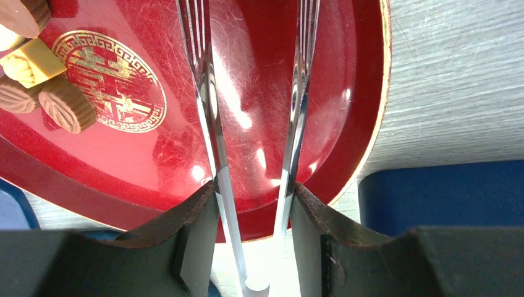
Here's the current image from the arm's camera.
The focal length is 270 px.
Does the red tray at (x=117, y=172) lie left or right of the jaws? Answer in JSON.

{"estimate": "left"}

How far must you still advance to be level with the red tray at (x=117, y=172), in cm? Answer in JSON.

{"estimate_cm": 5}

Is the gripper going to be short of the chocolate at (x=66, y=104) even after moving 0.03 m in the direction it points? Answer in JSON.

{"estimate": true}

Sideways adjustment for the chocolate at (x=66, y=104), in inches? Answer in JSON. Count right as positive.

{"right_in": -4}

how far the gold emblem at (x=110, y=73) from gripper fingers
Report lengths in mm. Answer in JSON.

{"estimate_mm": 104}

